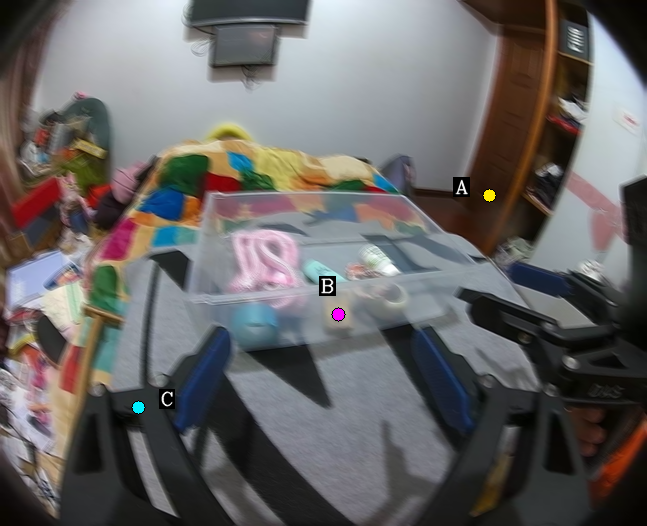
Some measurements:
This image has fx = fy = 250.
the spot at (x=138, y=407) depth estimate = 5 cm
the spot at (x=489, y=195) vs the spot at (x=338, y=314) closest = the spot at (x=338, y=314)
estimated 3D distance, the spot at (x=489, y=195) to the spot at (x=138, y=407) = 246 cm
